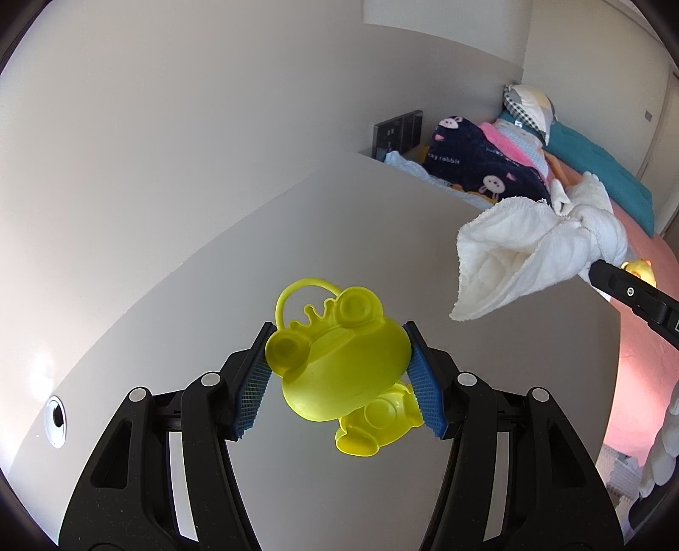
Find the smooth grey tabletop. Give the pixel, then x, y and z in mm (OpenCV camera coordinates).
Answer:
(297, 237), at (-46, -34, 277)

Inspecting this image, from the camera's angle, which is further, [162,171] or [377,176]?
[377,176]

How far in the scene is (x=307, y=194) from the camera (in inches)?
12.80

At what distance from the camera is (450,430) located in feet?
0.197

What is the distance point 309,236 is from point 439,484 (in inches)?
10.42

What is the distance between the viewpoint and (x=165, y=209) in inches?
8.24

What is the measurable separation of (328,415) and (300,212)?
251mm

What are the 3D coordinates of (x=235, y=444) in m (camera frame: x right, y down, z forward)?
(-0.078, 0.130, 0.151)

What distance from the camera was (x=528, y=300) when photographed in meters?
0.227

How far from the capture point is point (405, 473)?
0.141m

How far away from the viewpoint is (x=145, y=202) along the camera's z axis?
0.187 metres

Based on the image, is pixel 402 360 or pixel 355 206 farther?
pixel 355 206

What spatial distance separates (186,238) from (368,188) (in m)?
0.234

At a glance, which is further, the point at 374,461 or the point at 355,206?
the point at 355,206

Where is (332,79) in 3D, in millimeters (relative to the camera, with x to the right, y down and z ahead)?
(-10, -242, 269)

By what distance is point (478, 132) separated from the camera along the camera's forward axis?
0.439m

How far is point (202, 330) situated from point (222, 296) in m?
0.039

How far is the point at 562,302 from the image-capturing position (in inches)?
8.81
